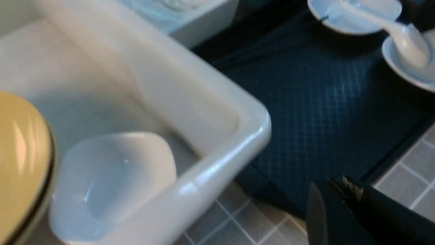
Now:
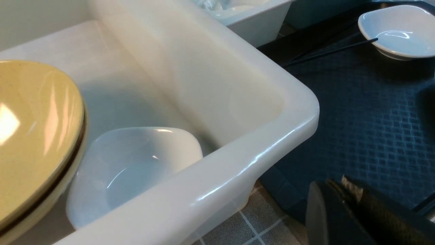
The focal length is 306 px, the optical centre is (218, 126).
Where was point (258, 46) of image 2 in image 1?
[214, 35]
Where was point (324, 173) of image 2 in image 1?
[286, 153]
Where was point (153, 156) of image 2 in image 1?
[125, 160]
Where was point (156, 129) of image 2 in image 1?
[126, 136]
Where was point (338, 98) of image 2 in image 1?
[295, 78]
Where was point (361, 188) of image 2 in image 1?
on the gripper
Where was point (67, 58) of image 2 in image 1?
[22, 66]
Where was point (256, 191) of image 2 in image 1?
hidden
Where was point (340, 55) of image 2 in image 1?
[294, 33]
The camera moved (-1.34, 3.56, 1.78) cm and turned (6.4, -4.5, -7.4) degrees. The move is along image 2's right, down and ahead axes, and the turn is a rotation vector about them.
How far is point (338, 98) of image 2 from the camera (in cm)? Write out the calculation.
Same point in image 1: (295, 78)
Lens distortion: small
Corrected for the turn = (295, 78) rotated by (-6.4, 4.5, 7.4) degrees = (324, 124)
Parallax in y = 124 - 98 = 26 px
Pixels from centre = 124 - 126 = -2 px
Depth = (focal length · move down - pixels from centre · move ahead) / parallax = (306 · 3.56 - (-2) · 1.78) / 26 = (1089.36 - (-3.56)) / 26 = 1092.92 / 26 = 42.0 cm
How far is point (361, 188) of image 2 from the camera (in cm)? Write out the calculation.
Same point in image 1: it moves with the camera, so can't triangulate
Estimated depth ≈ 10.5 cm
